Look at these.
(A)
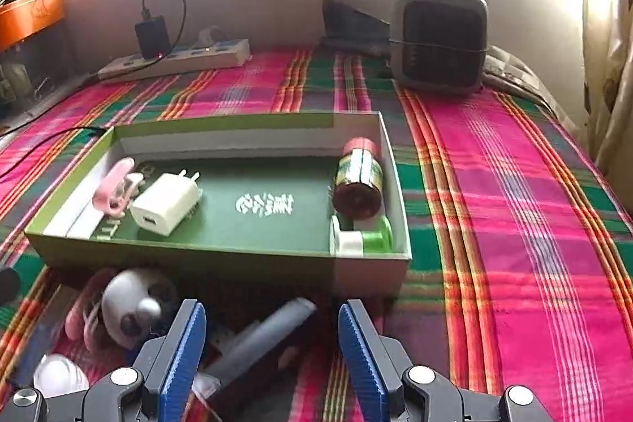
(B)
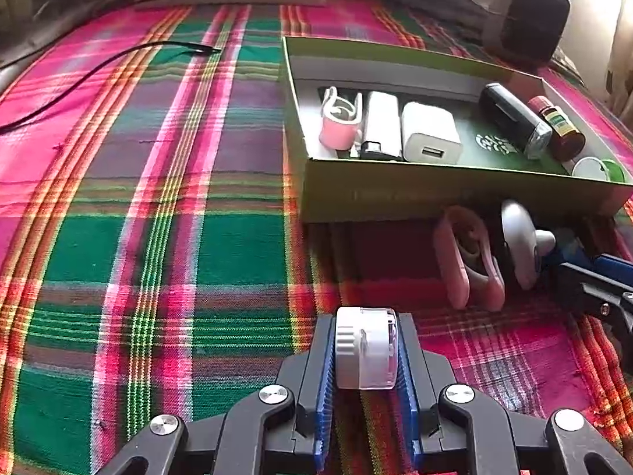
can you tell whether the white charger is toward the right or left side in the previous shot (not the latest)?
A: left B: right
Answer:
A
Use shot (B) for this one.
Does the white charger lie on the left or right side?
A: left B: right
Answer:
B
